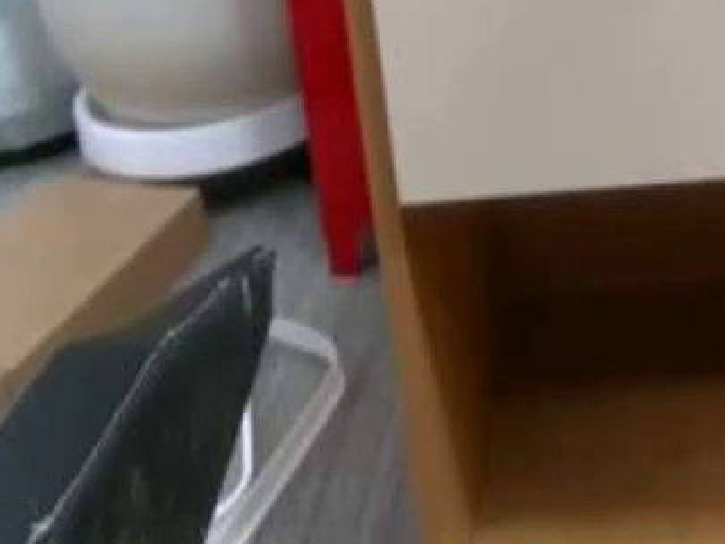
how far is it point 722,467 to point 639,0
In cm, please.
about 30.5cm
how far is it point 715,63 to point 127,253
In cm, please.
about 73.8cm
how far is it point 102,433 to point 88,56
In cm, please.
about 100.9cm
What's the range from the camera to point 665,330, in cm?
about 65.2cm
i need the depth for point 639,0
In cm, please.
about 31.8cm
